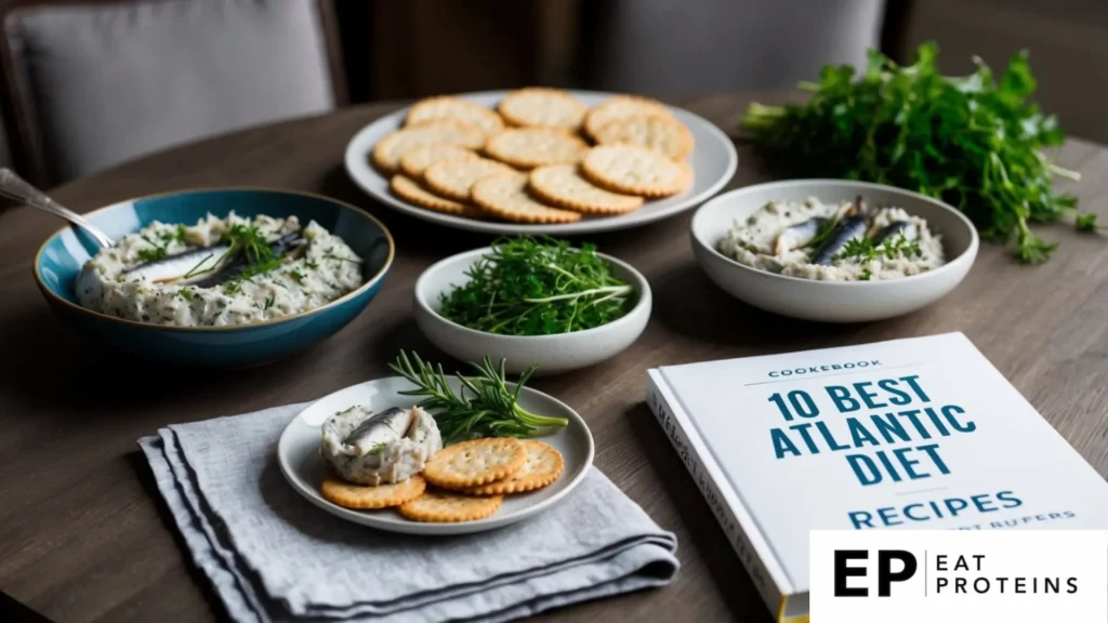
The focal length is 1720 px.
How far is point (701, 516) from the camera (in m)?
0.85
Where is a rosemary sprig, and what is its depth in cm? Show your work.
Location: (473, 399)
Endpoints: (388, 366), (564, 426)
Apparent size = √((564 − 388)² + (426 − 366)²) = 186 px
True size ≈ 9.5 cm
Distance from the camera = focal length × true size / apparent size = 1720 × 9.5 / 186 = 87.8 cm
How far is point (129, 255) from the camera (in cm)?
100.2
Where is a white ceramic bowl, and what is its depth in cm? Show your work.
Location: (832, 293)
Endpoints: (693, 247), (972, 262)
Apparent size = √((972 − 693)² + (262 − 247)²) = 279 px
True size ≈ 16.3 cm
Distance from the camera = focal length × true size / apparent size = 1720 × 16.3 / 279 = 100.5 cm
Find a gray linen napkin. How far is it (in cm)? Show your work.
Location: (382, 565)
Endpoints: (170, 511), (671, 578)
Apparent size = √((671 − 170)² + (578 − 511)²) = 505 px
True size ≈ 23.8 cm
Distance from the camera = focal length × true size / apparent size = 1720 × 23.8 / 505 = 81.1 cm
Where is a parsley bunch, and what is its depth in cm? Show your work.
Location: (932, 140)
Endpoints: (752, 103), (1095, 216)
Apparent size = √((1095 − 752)² + (216 − 103)²) = 361 px
True size ≈ 25.1 cm
Distance from the camera = focal length × true size / apparent size = 1720 × 25.1 / 361 = 119.6 cm
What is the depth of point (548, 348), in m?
0.93
